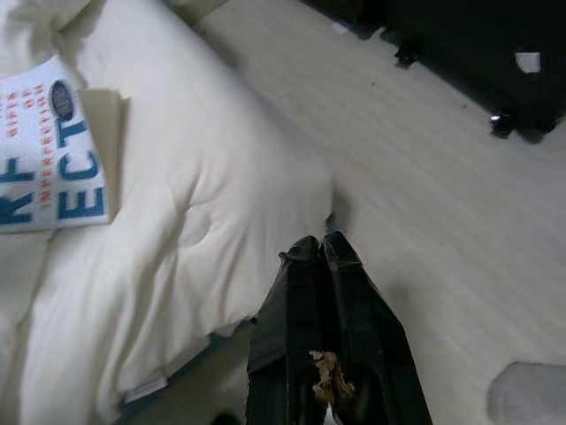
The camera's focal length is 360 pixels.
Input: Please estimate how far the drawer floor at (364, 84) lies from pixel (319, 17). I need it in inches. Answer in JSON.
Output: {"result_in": null}
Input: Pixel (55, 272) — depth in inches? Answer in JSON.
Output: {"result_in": 11.7}
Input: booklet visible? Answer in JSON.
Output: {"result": true}
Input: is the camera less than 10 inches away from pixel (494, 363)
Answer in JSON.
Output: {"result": false}
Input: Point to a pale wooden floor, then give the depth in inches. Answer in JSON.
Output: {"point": [424, 159], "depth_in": 32.0}
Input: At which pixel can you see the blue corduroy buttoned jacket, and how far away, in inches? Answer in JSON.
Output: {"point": null, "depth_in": null}
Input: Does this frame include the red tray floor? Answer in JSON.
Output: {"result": false}
